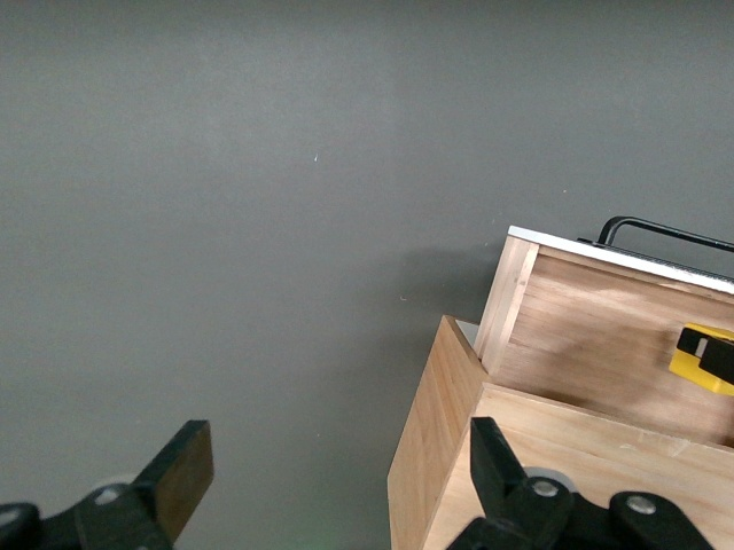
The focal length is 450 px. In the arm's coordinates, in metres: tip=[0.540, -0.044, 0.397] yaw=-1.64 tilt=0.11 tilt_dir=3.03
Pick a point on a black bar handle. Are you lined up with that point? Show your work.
Black bar handle: pixel (610, 228)
Going straight down, the gripper lands at: (363, 266)
Offset right in the image ≈ 0.228 m
Offset up in the image ≈ 0.057 m
Image right, in the arm's axes = (cos(yaw), sin(yaw)) = (cos(-1.64), sin(-1.64)) = (-0.069, -0.998)
Image up, in the arm's axes = (-sin(yaw), cos(yaw)) = (0.998, -0.069)
Move = offset right * image right + offset up * image up = 0.228 * (-0.069, -0.998) + 0.057 * (0.998, -0.069) = (0.041, -0.231) m
Goal = tip + move = (0.540, -0.044) + (0.041, -0.231) = (0.581, -0.275) m
Distance to move = sqrt(0.041^2 + (-0.231)^2) = 0.235 m
Lined up (within 0.02 m)? 0.235 >= 0.02, so no
